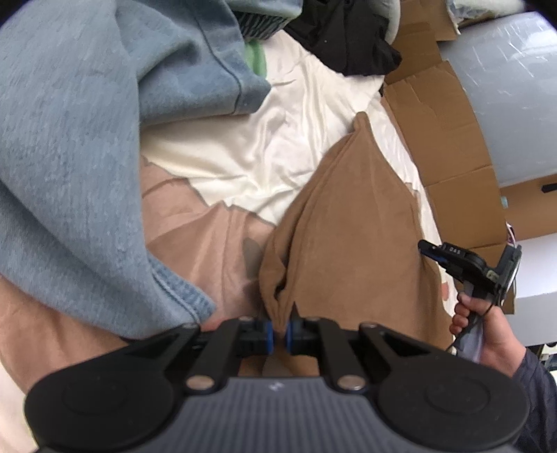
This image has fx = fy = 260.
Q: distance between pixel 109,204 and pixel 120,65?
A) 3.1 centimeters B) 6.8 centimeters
B
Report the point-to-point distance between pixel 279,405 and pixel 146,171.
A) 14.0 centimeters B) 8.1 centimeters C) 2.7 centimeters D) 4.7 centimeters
A
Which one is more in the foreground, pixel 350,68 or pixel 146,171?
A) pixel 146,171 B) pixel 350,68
A
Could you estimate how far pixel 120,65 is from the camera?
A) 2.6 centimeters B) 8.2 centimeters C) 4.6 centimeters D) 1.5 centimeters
B
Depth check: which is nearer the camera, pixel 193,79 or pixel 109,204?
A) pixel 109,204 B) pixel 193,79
A
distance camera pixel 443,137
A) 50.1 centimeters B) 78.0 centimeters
A
